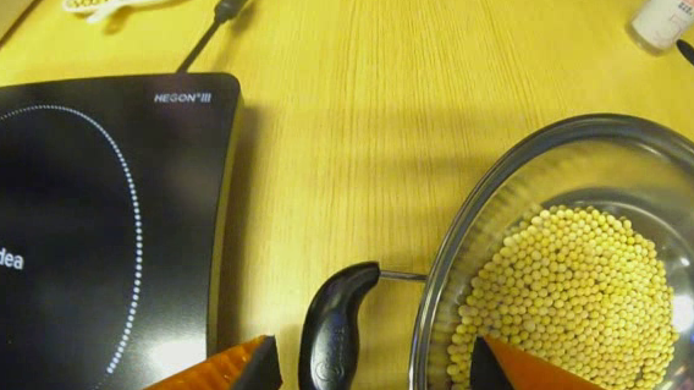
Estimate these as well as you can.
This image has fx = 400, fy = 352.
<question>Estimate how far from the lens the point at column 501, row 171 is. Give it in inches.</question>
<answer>Its depth is about 6.2 inches.</answer>
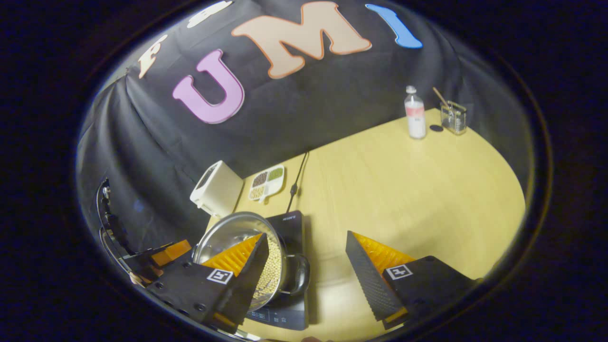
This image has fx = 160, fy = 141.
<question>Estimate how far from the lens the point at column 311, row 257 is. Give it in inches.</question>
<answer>Its depth is about 11.7 inches.</answer>
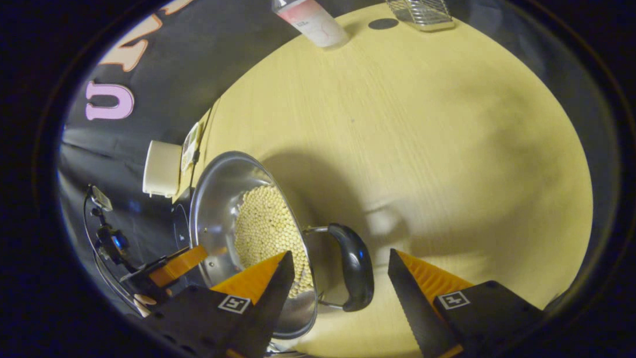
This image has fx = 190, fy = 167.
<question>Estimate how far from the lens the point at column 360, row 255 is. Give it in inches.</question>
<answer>Its depth is about 4.1 inches.</answer>
